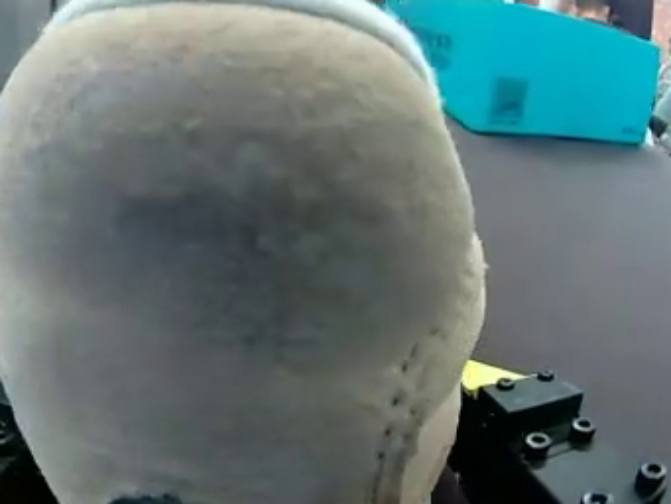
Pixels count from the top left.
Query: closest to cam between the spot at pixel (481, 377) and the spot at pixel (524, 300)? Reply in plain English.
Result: Comparing the spot at pixel (481, 377) and the spot at pixel (524, 300), the smaller distance from the camera belongs to the spot at pixel (481, 377).
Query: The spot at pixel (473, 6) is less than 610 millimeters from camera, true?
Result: Yes.
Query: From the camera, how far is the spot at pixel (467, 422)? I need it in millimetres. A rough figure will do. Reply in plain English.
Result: The spot at pixel (467, 422) appears at a camera distance of 83 millimeters.
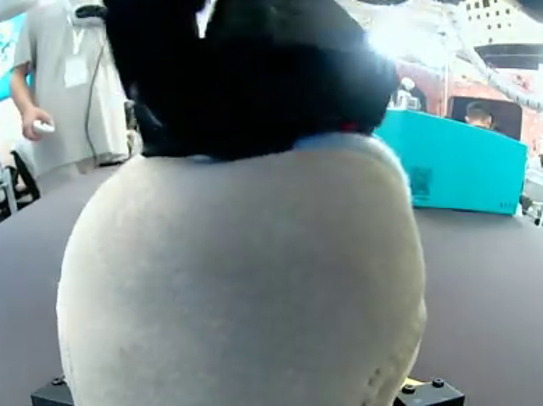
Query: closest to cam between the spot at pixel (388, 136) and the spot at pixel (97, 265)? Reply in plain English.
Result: Comparing the spot at pixel (388, 136) and the spot at pixel (97, 265), the smaller distance from the camera belongs to the spot at pixel (97, 265).
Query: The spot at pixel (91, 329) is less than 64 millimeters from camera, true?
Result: Yes.
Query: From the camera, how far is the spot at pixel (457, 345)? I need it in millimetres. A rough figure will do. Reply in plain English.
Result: The spot at pixel (457, 345) appears at a camera distance of 142 millimeters.
